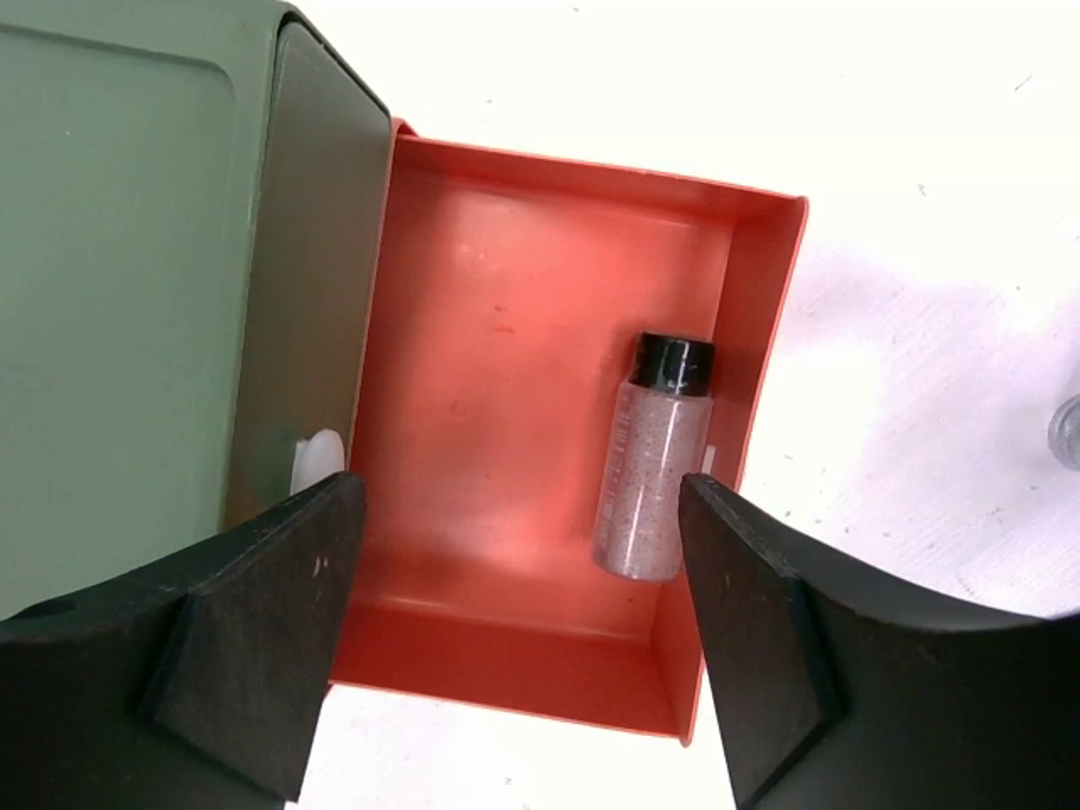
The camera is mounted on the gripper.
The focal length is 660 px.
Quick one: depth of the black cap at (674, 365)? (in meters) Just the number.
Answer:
0.230
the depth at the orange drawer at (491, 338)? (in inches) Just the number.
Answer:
10.2
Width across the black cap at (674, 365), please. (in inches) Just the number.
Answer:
0.7
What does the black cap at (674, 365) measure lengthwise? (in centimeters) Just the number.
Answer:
2.7
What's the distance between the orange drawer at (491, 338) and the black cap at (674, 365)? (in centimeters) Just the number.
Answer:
7.3
